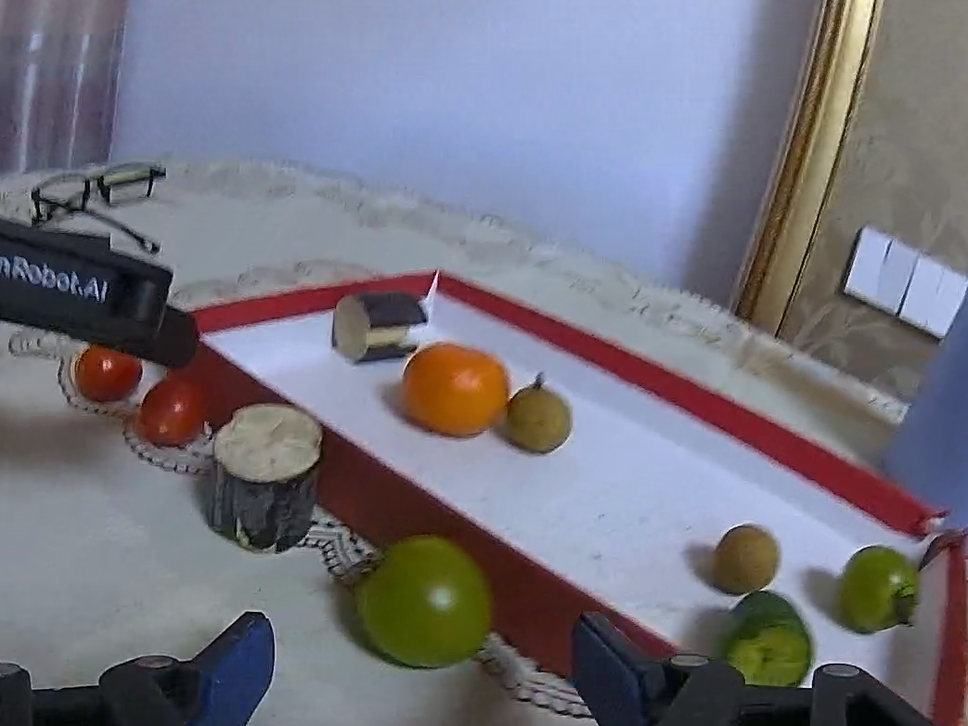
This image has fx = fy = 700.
Operator: distance from camera to the red box at (711, 408)? Round it. Answer in a sentence.
Robot: It's 32 centimeters away.
Operator: distance from camera to the green tomato at (425, 601)? Round it. Answer in a sentence.
Robot: It's 17 centimeters away.
Operator: gripper aperture needed for the green tomato at (425, 601)? Round it. Tell me briefly.
Robot: Maybe 4 centimeters.
